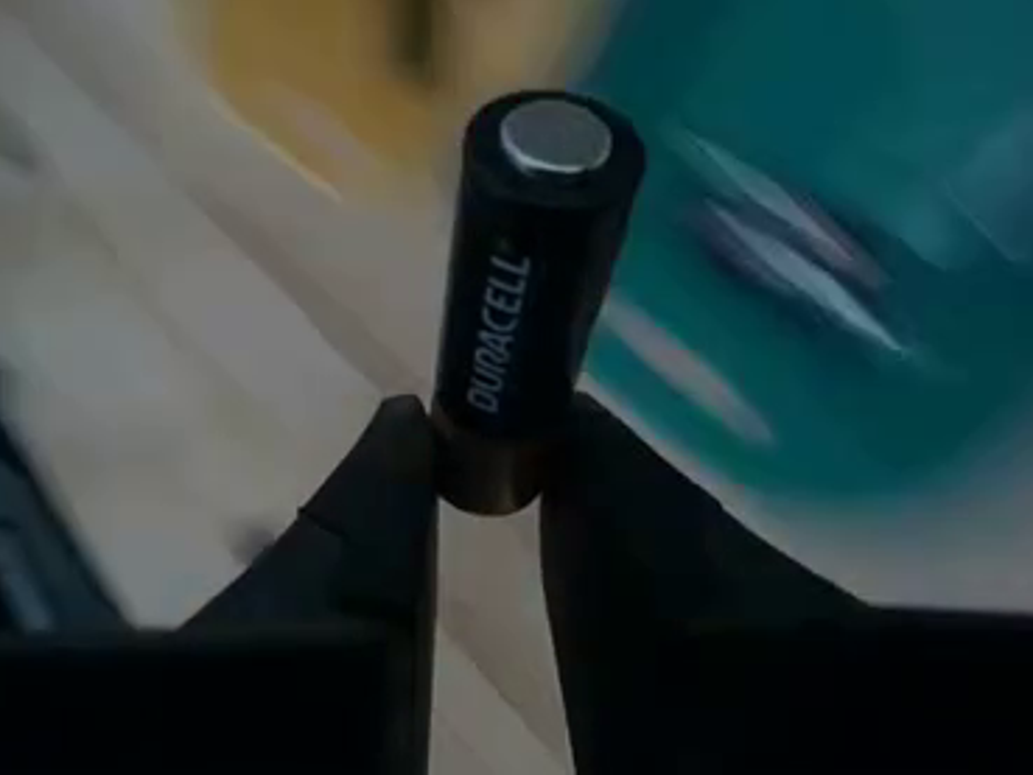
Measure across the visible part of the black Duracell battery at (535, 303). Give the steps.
Actual span ≈ 1.3 cm
Edge pixels: (448, 293), (598, 311)
Apparent span = sqrt((598 - 448)^2 + (311 - 293)^2) = 151 px
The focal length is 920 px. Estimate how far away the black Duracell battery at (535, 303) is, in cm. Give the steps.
Distance = focal length * actual span / apparent span = 920 * 1.3 / 151 = 7.9 cm
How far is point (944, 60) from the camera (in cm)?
16.4
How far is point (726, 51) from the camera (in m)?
0.193
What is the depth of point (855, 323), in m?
0.176
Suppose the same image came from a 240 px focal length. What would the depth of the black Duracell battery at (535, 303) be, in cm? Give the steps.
Distance = focal length * actual span / apparent span = 240 * 1.3 / 151 = 2.1 cm
